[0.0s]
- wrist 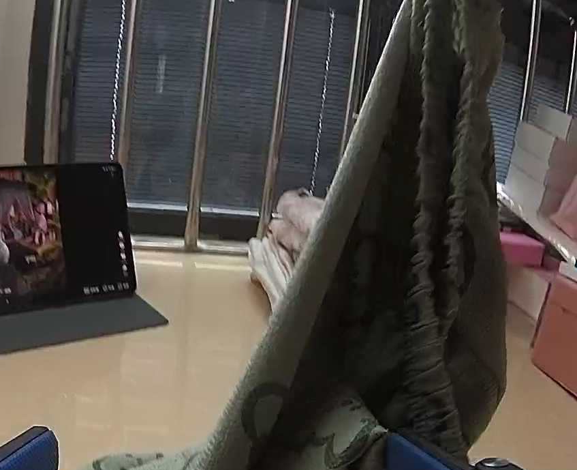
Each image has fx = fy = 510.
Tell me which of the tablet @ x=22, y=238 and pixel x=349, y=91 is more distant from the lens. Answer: pixel x=349, y=91
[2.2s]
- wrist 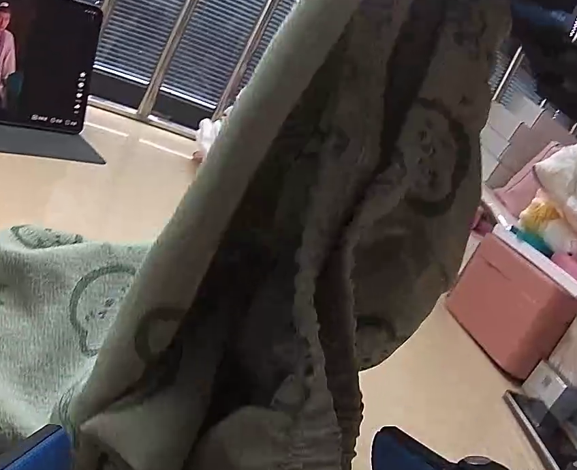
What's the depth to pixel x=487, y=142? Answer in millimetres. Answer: ~942 mm
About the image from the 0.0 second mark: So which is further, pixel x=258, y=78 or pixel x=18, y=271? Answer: pixel x=258, y=78
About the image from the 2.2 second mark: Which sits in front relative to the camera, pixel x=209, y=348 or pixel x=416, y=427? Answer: pixel x=209, y=348
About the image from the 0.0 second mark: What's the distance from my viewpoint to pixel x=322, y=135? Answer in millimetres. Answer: ~958 mm
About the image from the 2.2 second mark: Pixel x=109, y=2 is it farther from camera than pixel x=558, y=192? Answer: yes
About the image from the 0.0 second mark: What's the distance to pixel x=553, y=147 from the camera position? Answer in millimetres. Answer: ~811 mm
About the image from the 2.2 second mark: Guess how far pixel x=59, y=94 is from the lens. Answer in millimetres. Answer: ~612 mm
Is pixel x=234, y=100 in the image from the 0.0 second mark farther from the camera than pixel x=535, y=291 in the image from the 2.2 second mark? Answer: yes
